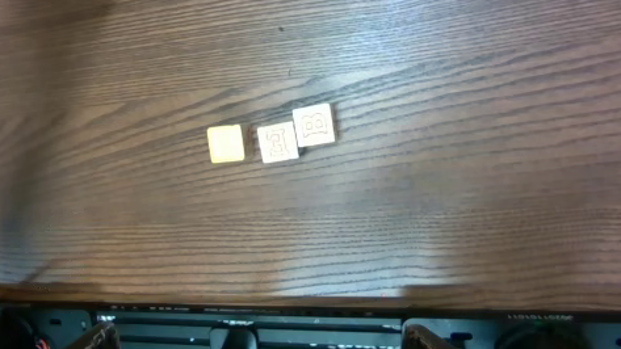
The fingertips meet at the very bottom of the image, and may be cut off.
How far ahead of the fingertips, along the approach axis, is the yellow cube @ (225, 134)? 27.0 cm.
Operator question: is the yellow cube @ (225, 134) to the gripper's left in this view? Yes.
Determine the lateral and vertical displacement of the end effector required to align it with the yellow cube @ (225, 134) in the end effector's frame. 2.9 cm left, then 3.3 cm down.
